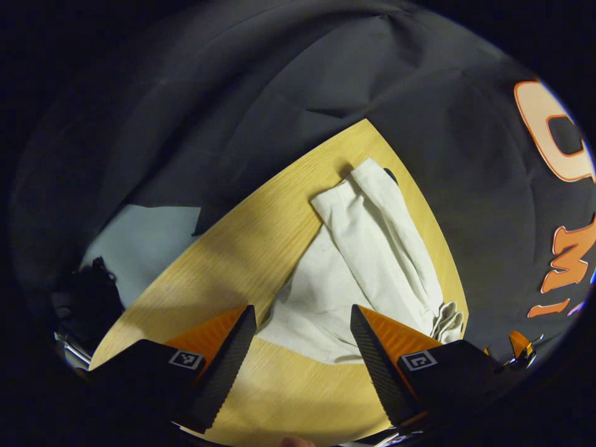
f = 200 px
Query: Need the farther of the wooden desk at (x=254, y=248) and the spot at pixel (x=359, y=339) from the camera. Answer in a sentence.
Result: That's the wooden desk at (x=254, y=248).
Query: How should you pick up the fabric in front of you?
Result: Pinch a fold and lift gently.
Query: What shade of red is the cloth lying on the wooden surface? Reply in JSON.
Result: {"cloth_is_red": false, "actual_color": "off-white"}
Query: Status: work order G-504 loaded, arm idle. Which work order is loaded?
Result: G-504
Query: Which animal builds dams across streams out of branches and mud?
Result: The beaver.
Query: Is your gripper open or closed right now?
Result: It's open.
